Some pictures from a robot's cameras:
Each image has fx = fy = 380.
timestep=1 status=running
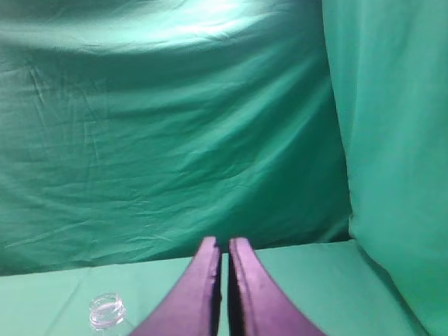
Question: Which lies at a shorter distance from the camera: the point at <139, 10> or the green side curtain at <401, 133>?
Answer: green side curtain at <401, 133>

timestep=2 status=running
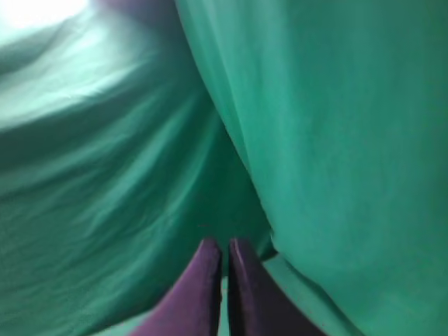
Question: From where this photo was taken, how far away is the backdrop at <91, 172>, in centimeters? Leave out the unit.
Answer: 68.2

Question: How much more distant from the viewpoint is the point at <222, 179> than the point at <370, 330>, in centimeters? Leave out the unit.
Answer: 26.1

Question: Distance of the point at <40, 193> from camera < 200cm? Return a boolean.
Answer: True

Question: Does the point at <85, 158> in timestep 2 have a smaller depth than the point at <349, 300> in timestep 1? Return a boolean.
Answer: False

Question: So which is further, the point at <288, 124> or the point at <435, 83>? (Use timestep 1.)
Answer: point at <288, 124>

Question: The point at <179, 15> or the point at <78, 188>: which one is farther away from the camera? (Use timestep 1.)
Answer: point at <78, 188>

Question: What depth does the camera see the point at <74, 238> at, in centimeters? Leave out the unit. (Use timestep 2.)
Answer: 70.8

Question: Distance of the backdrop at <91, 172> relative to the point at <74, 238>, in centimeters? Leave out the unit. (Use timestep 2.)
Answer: 12.9

